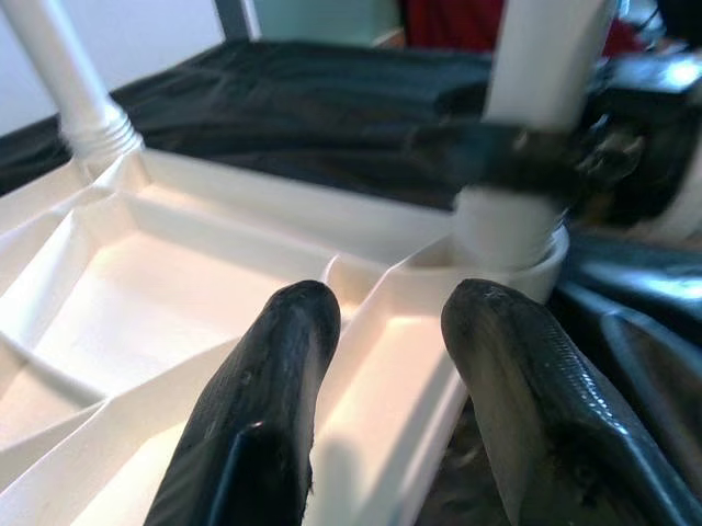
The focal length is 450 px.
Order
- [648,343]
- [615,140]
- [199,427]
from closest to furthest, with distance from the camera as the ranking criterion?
[199,427], [615,140], [648,343]

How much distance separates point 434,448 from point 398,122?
0.345m

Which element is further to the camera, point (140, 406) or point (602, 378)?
point (140, 406)

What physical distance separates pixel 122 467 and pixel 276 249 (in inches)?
5.44

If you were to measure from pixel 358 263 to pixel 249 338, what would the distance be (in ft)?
0.563

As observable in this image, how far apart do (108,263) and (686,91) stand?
337 millimetres

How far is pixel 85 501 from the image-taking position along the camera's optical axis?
0.620 ft

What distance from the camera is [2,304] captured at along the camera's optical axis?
256 millimetres

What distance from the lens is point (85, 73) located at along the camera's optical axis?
1.118ft

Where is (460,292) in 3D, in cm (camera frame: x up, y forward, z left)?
(-0.6, 9.4, -2.2)

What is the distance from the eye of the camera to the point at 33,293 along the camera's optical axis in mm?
272

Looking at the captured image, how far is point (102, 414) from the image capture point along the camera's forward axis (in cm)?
18.4

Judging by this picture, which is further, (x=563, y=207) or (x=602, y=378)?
(x=563, y=207)

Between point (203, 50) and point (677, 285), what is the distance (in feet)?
2.571

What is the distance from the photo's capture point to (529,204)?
0.644ft

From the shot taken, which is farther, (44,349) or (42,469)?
(44,349)

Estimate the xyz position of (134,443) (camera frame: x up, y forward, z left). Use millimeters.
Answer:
(-83, 205, 101)

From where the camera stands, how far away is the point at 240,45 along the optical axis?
77.7 cm

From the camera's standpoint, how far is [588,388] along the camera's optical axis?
0.199 feet

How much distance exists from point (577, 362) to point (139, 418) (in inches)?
7.68

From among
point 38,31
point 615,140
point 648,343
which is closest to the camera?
point 615,140

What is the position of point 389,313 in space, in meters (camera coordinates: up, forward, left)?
(-0.027, 0.240, -0.019)

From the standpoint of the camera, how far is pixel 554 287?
0.265 metres
